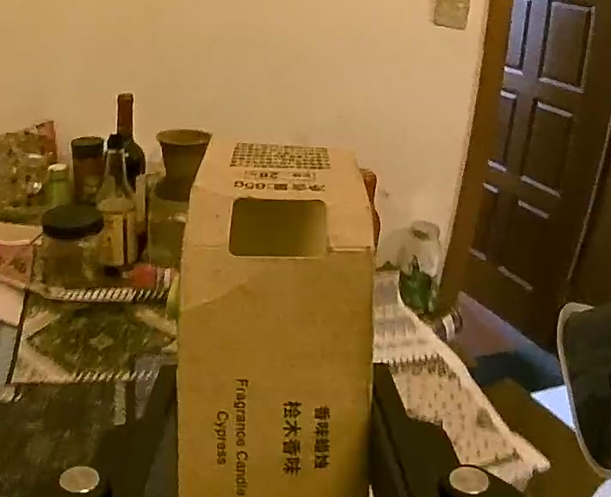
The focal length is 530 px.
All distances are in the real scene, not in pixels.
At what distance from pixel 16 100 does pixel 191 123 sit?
340mm

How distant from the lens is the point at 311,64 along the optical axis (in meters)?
0.997

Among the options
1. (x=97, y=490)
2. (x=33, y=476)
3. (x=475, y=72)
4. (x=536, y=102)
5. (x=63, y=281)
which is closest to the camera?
(x=97, y=490)

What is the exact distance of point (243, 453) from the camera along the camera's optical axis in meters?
0.095

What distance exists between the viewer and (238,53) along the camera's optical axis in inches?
37.10

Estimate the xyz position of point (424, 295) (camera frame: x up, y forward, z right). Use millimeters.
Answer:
(-100, 1099, 253)

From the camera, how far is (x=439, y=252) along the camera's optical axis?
118.7 cm

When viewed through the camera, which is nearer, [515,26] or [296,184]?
[296,184]

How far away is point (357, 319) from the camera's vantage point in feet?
0.331

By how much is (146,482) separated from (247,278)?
4.2cm

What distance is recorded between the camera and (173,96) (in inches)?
36.98

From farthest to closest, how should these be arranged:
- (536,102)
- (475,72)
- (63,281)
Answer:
(536,102) > (475,72) > (63,281)

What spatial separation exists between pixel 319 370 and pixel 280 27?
3.142ft

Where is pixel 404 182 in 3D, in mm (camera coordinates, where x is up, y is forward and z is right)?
(150, 1180, 224)

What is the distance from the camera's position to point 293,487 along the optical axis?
95 millimetres

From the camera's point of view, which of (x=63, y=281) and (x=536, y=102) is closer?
(x=63, y=281)

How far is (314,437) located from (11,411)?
1.810 feet

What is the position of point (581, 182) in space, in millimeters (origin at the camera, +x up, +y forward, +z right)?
(239, 1733, 1010)

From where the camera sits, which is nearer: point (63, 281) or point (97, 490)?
point (97, 490)

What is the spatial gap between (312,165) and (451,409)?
56.0cm

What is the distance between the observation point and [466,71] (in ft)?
3.631

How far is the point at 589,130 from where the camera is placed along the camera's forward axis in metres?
1.662

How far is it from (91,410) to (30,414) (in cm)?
7.3
